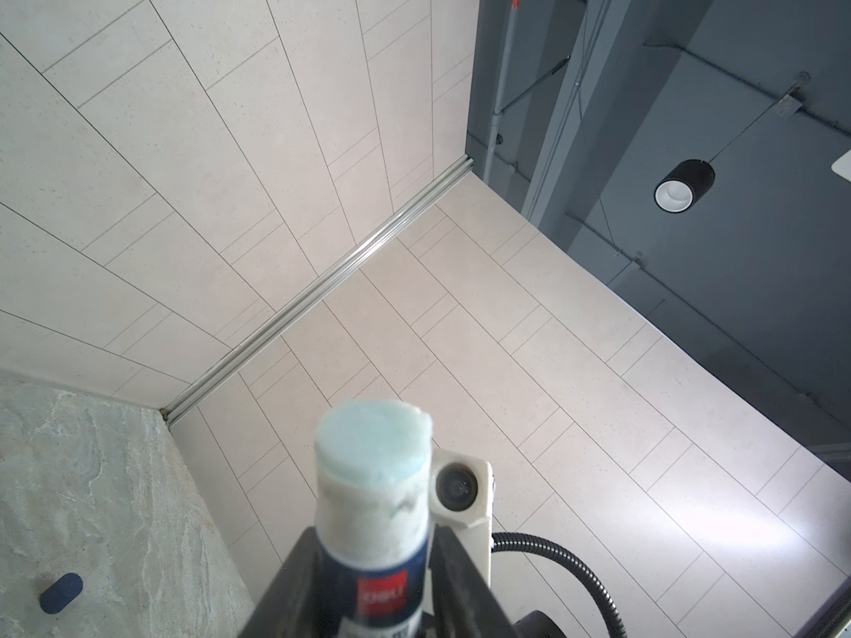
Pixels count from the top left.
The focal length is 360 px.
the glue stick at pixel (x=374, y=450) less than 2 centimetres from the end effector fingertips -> No.
